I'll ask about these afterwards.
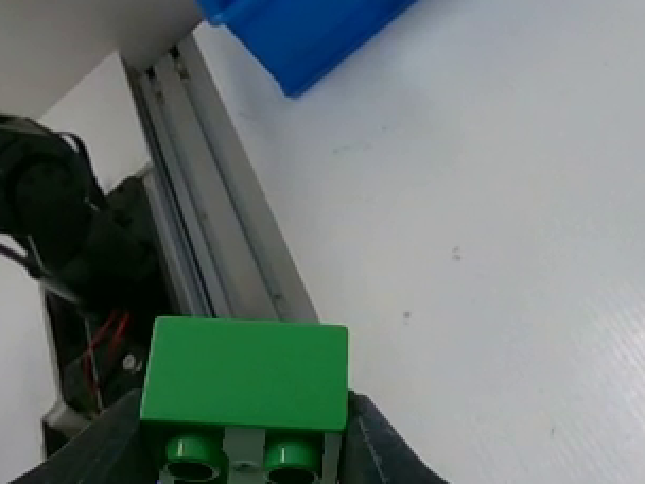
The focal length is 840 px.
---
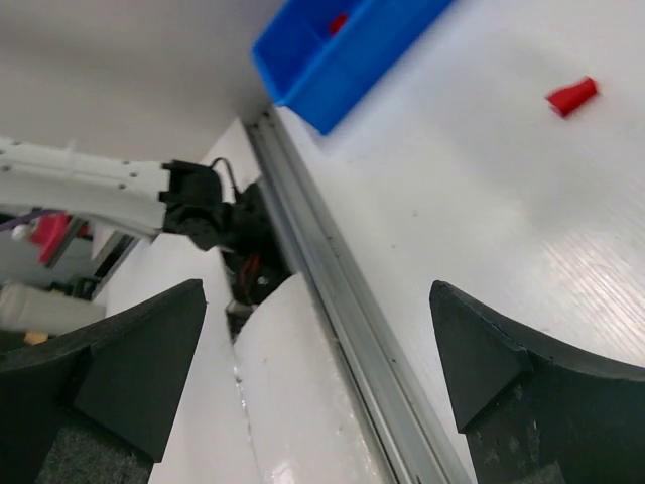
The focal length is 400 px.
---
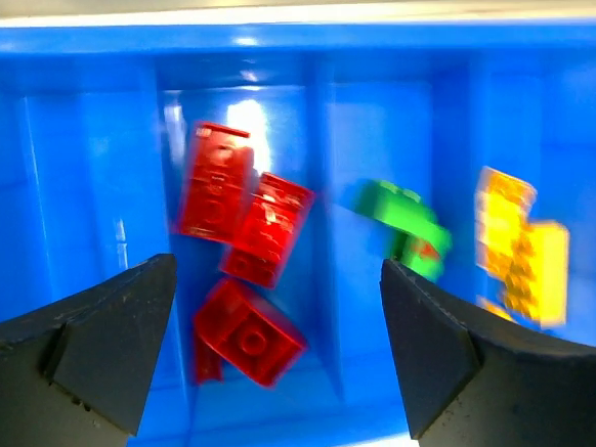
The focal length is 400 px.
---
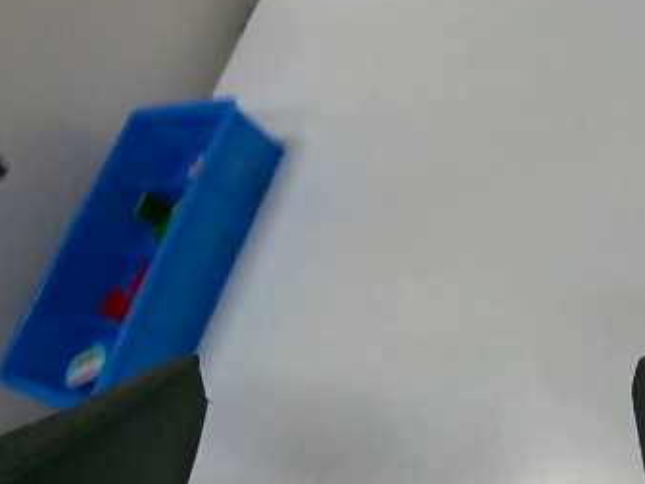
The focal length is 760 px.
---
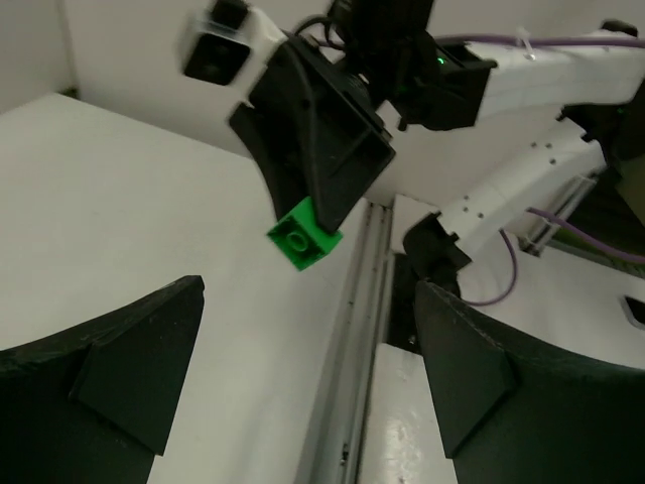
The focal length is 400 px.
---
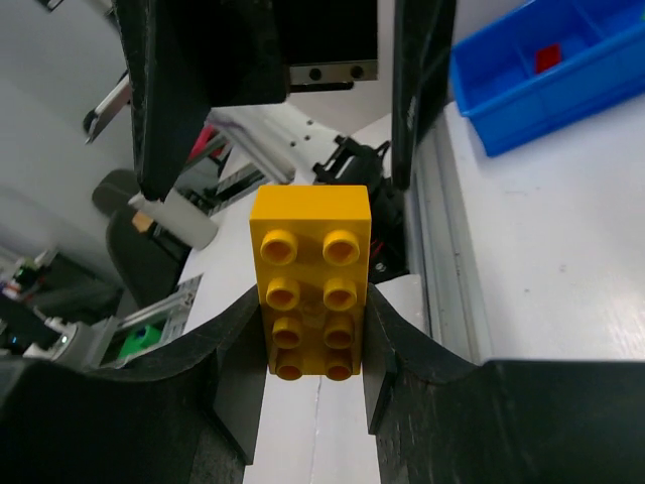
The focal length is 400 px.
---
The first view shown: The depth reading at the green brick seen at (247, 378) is 12.8 cm.
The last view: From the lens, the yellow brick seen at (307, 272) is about 10.9 cm away.
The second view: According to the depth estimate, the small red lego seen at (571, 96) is 31.9 cm from the camera.
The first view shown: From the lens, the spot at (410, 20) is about 56.4 cm away.
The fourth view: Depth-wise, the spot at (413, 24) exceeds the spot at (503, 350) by 27.1 cm.
